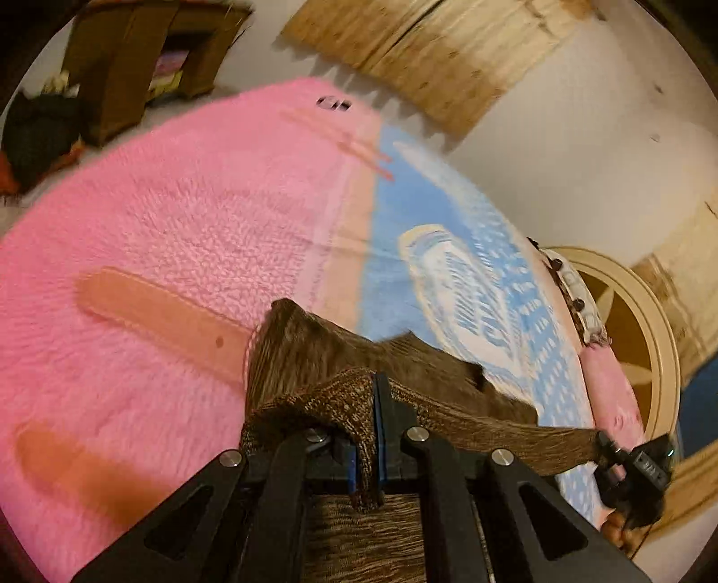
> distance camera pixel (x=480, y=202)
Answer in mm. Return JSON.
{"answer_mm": 892}
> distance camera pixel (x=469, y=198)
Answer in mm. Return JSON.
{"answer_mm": 794}
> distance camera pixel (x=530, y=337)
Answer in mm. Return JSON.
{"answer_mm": 456}
